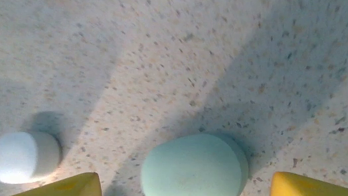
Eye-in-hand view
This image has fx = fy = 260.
Relative to the gripper, how far over to the left or right is the white case at pixel (25, 157) in inches? Answer: left by 4.8
How big is the gap between the gripper tips and the pale green case at pixel (194, 173) in inches? Answer: 1.6
Along the approach direction, how far is the white case at pixel (25, 157) past the fingertips in inches? Answer: 3.3
